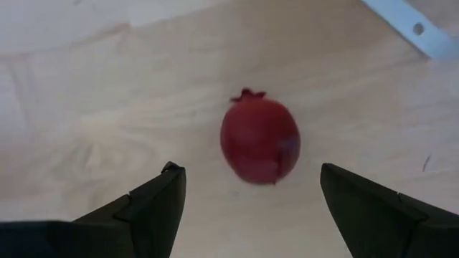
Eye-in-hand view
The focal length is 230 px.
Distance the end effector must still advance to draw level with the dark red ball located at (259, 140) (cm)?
The fingertips would draw level with the dark red ball located at (259, 140) after a forward move of 1.5 centimeters.

